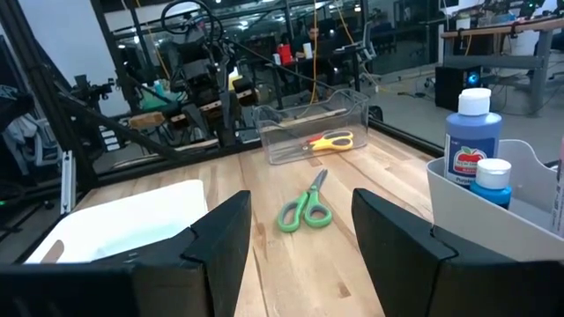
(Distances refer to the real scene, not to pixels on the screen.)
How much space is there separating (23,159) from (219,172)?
317.4 centimetres

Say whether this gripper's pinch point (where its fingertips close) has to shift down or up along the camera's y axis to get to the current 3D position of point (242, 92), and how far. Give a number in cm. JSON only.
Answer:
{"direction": "up", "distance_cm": 15.1}

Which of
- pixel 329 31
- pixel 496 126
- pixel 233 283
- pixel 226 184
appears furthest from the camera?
pixel 329 31

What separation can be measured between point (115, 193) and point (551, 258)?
2.480 feet

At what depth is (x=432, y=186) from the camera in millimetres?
347

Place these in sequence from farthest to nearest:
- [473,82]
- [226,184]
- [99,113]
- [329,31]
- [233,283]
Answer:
[329,31], [473,82], [99,113], [226,184], [233,283]

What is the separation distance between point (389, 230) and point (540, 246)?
23.7 centimetres

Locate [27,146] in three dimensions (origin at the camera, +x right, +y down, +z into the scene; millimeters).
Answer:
(-2551, -123, 2840)

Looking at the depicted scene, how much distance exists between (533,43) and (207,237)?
3.849m

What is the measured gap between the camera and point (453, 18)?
334.8cm

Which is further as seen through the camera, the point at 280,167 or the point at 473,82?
the point at 473,82

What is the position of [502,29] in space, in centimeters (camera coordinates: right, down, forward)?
(215.6, -126.5, 276.6)

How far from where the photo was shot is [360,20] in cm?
410.5

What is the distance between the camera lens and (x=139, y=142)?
72.2cm

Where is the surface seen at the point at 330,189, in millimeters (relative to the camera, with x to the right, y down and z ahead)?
(85, 55, 507)

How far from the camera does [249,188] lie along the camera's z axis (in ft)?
1.867

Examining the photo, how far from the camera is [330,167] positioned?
0.588 m

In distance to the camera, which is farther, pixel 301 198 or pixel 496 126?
pixel 301 198

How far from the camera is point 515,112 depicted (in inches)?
111.96

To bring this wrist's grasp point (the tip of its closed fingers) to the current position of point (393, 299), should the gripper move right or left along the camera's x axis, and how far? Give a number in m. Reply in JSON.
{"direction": "right", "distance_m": 0.020}

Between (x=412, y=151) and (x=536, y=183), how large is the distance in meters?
0.251

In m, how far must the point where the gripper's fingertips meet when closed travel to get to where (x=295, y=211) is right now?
0.354

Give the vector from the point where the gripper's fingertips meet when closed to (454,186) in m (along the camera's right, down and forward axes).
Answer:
(0.175, 0.011, 0.197)

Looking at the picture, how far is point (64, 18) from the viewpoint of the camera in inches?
123.98

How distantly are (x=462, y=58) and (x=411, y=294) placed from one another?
4010mm

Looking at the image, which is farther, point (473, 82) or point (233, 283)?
point (473, 82)

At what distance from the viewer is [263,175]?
24.13 inches
